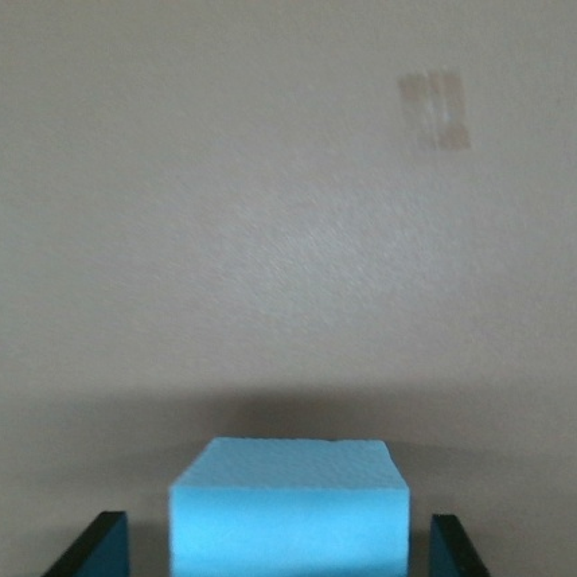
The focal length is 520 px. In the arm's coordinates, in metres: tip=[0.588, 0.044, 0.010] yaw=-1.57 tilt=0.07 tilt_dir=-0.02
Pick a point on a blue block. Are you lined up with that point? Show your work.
Blue block: pixel (285, 545)
Going straight down, the gripper lands at: (280, 525)
Gap right in the picture ≈ 0.004 m
Gap up in the picture ≈ 0.014 m (as if seen from straight overhead; perspective puts the point's pixel below the landing spot)
Picture right, in the arm's axes = (cos(yaw), sin(yaw)) = (cos(-1.57), sin(-1.57)) = (0.001, -1.000)
Picture up, in the arm's axes = (-sin(yaw), cos(yaw)) = (1.000, 0.001)
Move = gap right · picture right + gap up · picture up = 0.004 · (0.001, -1.000) + 0.014 · (1.000, 0.001) = (0.014, -0.004) m
Target = tip + move = (0.588, 0.044) + (0.014, -0.004) = (0.602, 0.040) m
Length of the move = √(0.014² + (-0.004)²) = 0.015 m
Lined up (within 0.02 m)? 0.015 < 0.02, so yes
